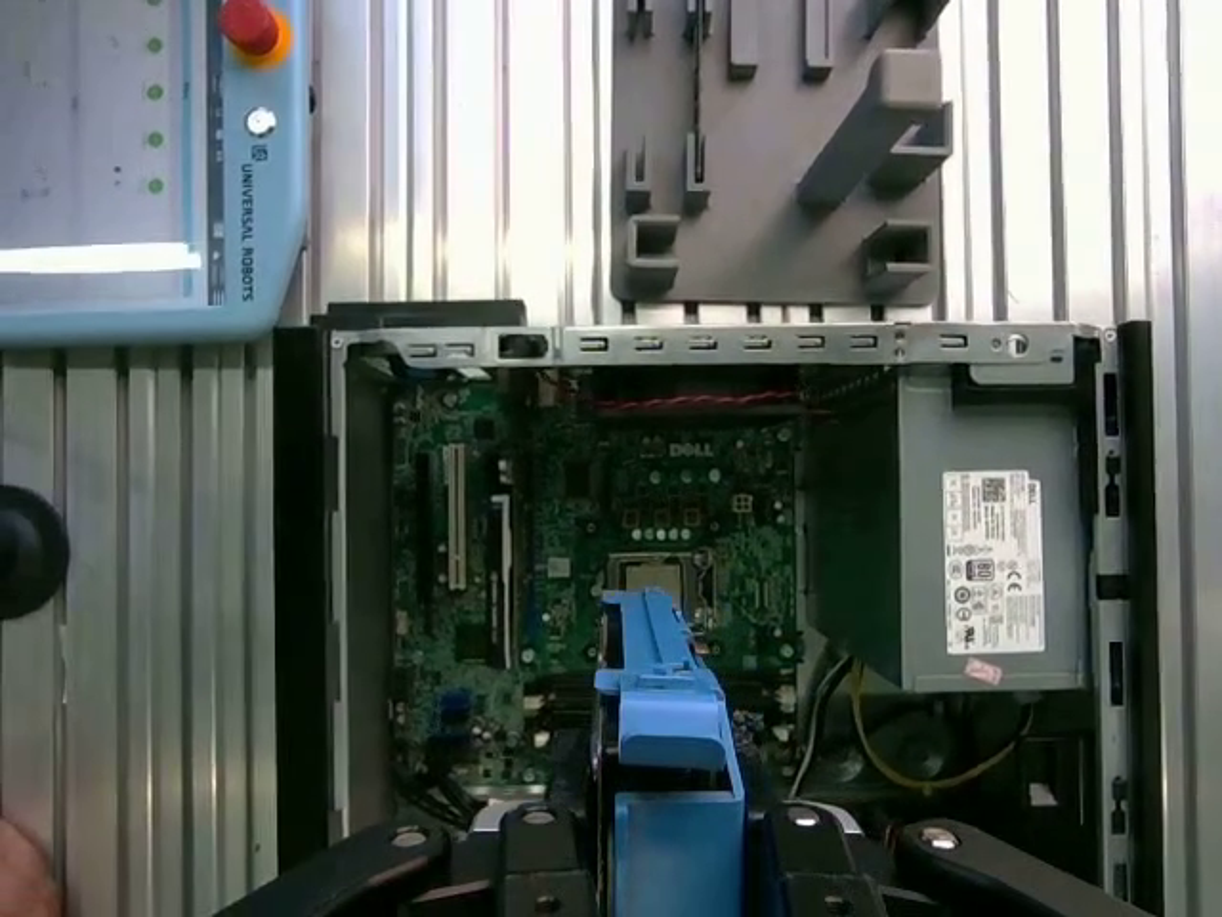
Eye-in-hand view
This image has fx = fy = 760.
Do you know how wide the white sticker is (centimetres)? Digits only.
4.2
What's the depth of the white sticker in this frame (centimetres)? Digits only.
32.0
